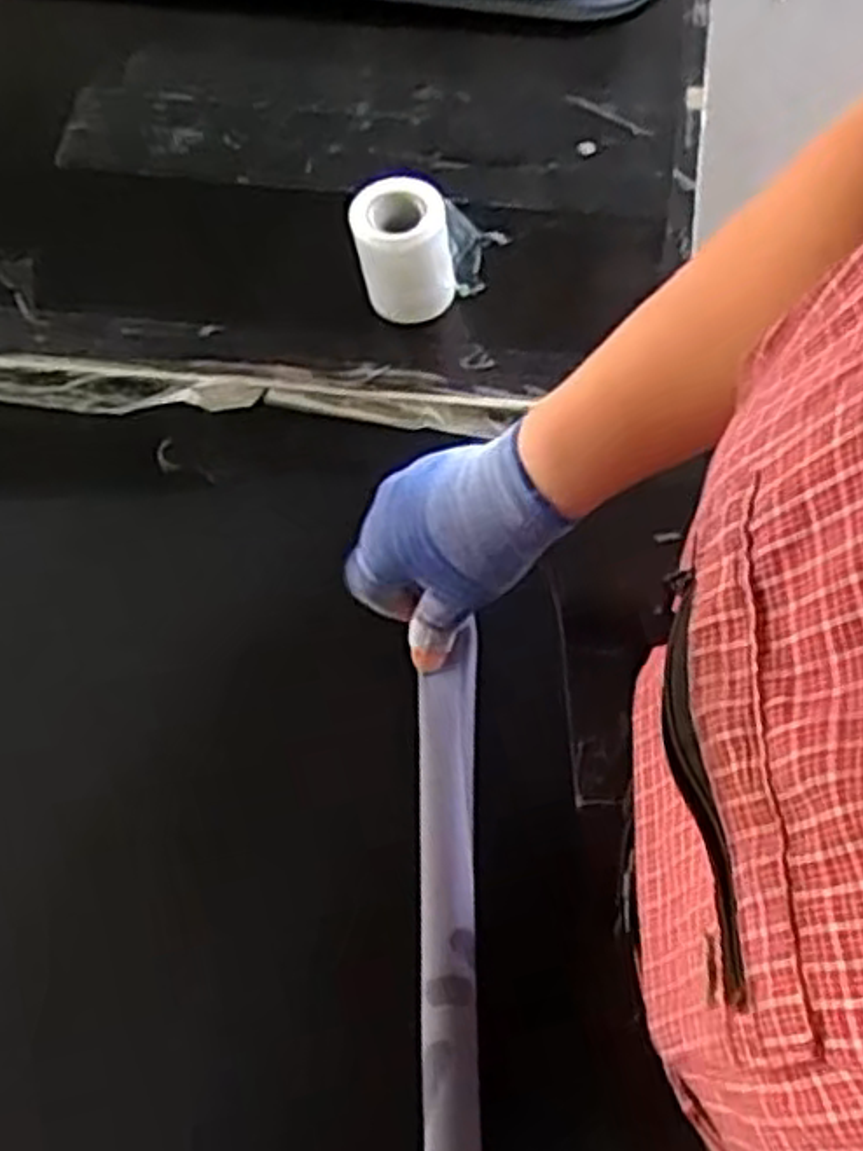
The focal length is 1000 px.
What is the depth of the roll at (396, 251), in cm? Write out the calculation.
Edge pixels: (403, 175), (403, 327)
Actual size ≈ 9.9 cm
Apparent size = 327 - 175 = 152 px
Distance = focal length * actual size / apparent size = 1000 * 9.9 / 152 = 65.1 cm
